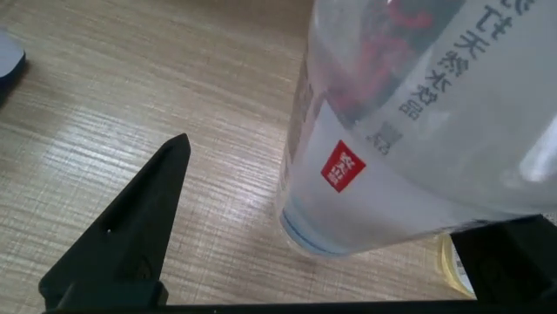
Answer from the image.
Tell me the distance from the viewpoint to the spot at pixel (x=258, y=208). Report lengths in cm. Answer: 18.5 centimetres.
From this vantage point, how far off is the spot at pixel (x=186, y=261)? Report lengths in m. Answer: 0.167 metres.
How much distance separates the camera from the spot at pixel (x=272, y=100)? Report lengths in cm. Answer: 21.5 centimetres.
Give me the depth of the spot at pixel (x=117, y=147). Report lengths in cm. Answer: 18.3 centimetres.
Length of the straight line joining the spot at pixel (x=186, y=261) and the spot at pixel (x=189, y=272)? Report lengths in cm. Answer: 0.7 centimetres.
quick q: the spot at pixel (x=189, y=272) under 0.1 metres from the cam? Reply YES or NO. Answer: NO.
